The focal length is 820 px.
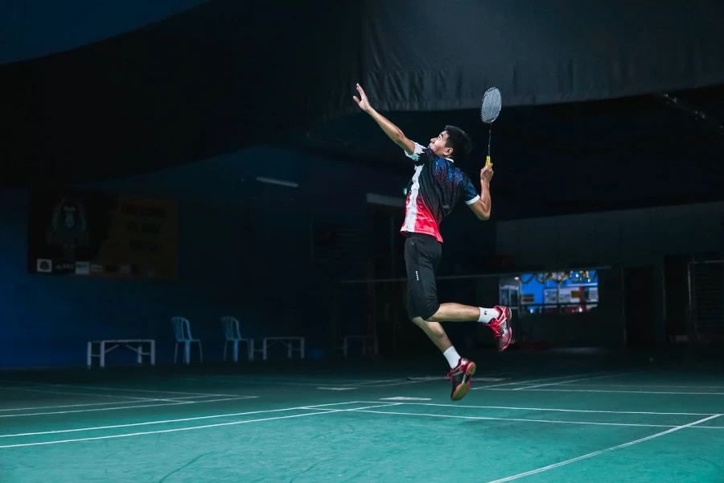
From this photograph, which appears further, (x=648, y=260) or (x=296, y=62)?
(x=648, y=260)

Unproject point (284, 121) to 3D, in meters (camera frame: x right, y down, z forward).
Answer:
(-0.80, -1.23, 8.44)

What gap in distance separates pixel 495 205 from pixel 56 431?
17.0m

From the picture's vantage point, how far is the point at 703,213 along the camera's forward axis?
1920 centimetres

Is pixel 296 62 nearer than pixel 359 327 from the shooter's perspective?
Yes

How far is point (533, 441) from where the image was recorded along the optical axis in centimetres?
418

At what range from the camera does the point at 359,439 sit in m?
4.32

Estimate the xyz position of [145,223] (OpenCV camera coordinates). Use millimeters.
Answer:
(-3659, -305, 13773)

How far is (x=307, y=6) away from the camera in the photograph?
7668 millimetres

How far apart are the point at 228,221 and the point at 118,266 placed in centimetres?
242

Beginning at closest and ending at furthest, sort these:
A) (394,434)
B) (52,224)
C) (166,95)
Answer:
(394,434)
(166,95)
(52,224)

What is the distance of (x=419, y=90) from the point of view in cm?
723

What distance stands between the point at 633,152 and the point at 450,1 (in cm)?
1098

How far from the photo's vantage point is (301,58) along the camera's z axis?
7.99 metres

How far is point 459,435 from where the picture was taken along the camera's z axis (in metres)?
4.46

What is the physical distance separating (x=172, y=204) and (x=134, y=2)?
634 cm

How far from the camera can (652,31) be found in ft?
21.5

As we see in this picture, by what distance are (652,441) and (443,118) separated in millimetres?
9983

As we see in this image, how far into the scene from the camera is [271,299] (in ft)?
52.3

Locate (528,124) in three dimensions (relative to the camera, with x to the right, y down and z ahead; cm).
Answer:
(306, -215, 1502)

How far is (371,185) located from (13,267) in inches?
321

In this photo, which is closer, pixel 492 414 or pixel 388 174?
pixel 492 414

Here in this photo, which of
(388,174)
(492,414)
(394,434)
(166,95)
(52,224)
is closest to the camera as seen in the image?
(394,434)
